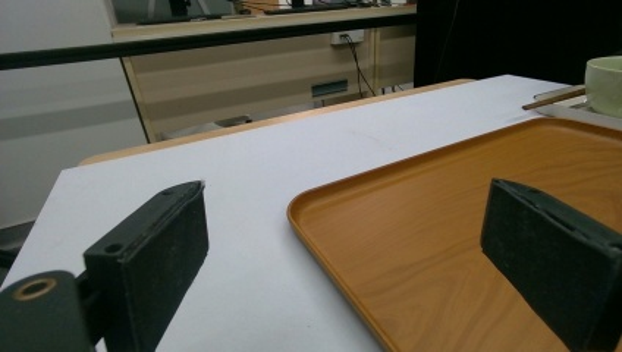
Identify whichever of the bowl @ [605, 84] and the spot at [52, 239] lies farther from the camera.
The bowl @ [605, 84]
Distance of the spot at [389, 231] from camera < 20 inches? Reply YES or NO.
YES
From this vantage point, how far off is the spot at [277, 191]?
12.3 inches
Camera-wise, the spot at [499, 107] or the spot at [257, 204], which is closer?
The spot at [257, 204]
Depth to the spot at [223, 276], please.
8.5 inches
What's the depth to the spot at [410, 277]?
7.9 inches
